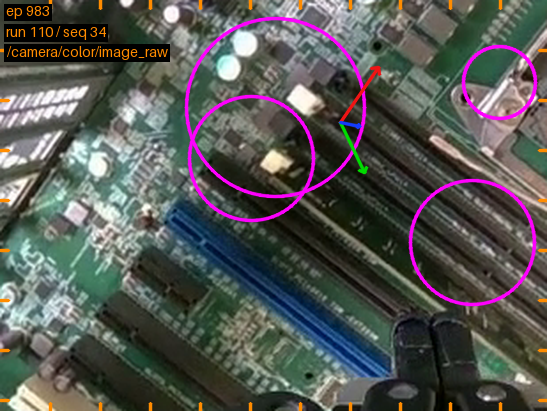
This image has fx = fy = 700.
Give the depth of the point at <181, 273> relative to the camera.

0.243 m

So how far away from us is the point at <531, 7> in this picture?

0.201 m

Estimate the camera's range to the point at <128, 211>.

0.247 m

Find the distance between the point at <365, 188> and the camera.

0.221 m

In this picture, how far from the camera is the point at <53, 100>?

0.212 m

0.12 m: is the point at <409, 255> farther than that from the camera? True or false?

true

